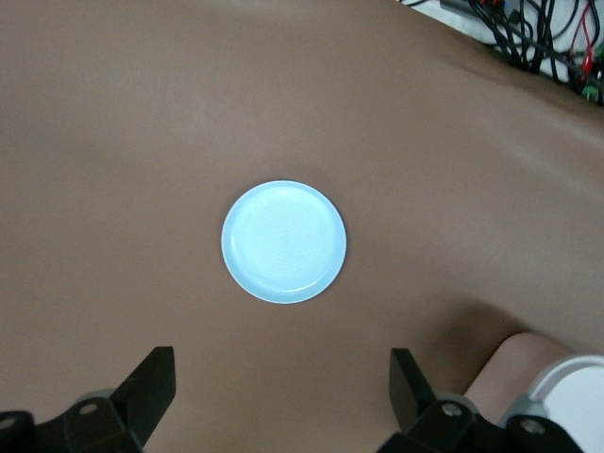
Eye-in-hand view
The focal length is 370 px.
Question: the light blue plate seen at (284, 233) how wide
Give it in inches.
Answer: About 7.3 in

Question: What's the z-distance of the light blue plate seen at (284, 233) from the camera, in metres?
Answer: About 0.556 m

